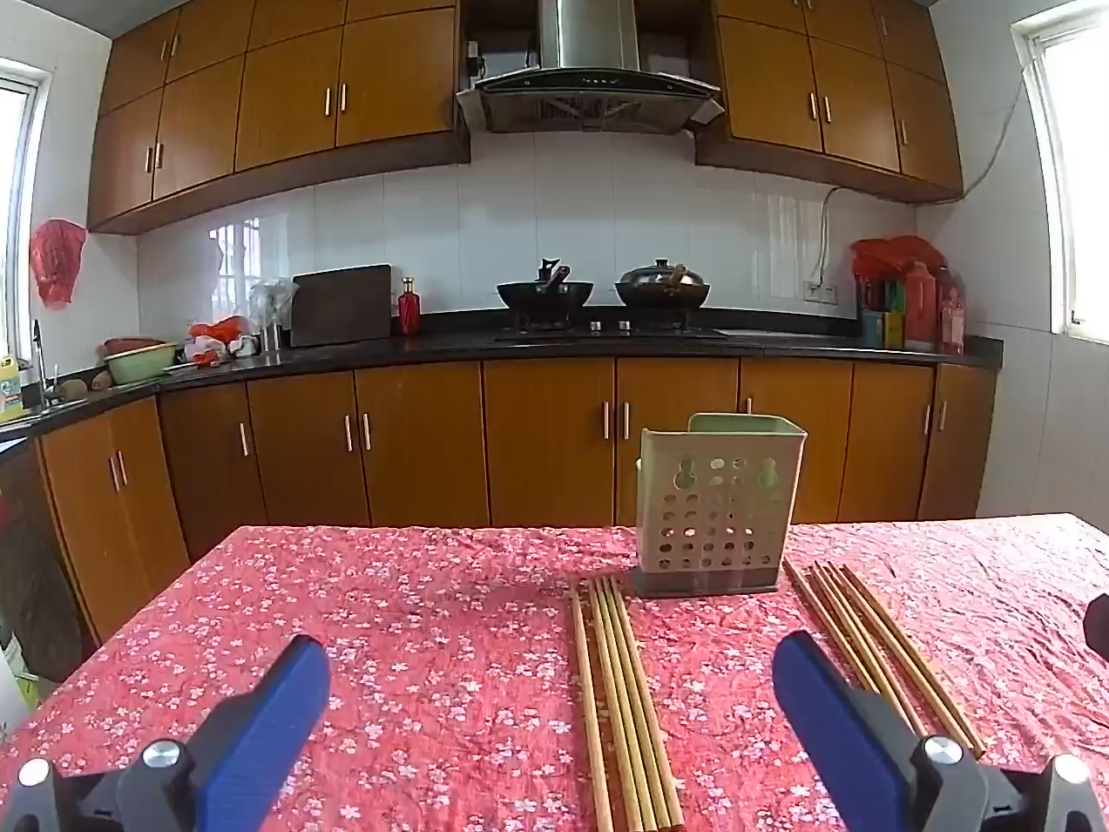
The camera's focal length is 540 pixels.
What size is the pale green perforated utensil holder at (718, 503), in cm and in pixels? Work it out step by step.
True span: about 13.7 cm
Edge pixels: (718, 574), (723, 414)
Span in the image = sqrt((723 - 718)^2 + (574 - 414)^2) = 160 px
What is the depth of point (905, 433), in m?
1.575
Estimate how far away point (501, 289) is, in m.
1.642
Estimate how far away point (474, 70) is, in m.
1.573
